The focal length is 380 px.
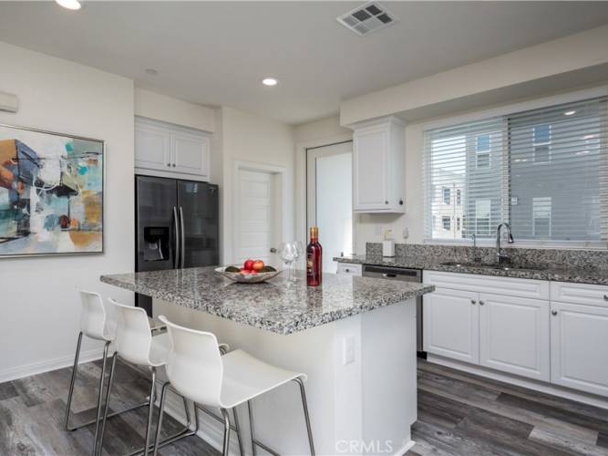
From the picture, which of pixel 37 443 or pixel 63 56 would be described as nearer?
pixel 37 443

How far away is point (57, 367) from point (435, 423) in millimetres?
3001

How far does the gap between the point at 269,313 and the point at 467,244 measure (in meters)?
2.90

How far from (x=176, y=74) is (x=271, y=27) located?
124 centimetres

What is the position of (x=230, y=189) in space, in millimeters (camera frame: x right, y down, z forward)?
(-859, -452, 4492)

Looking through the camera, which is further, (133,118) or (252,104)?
(252,104)

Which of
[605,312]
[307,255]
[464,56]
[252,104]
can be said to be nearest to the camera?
[307,255]

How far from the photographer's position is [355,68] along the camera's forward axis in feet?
11.1

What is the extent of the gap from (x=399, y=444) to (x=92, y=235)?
2.93 meters

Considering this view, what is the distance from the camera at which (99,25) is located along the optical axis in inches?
106

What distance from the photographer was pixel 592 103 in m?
3.06

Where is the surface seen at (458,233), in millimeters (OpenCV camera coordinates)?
(1537, 59, 3819)

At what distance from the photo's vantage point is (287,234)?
17.1 feet

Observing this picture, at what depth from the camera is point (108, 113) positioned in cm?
353

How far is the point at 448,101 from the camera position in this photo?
3444 millimetres

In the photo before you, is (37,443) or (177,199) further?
(177,199)

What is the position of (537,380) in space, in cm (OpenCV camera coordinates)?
(170, 111, 278)

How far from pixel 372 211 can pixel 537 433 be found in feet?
7.85

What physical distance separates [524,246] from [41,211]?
13.3 feet

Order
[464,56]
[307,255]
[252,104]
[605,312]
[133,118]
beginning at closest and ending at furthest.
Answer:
[307,255], [605,312], [464,56], [133,118], [252,104]

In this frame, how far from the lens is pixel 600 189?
301cm

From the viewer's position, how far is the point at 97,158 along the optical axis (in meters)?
3.42

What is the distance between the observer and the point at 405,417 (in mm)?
2050
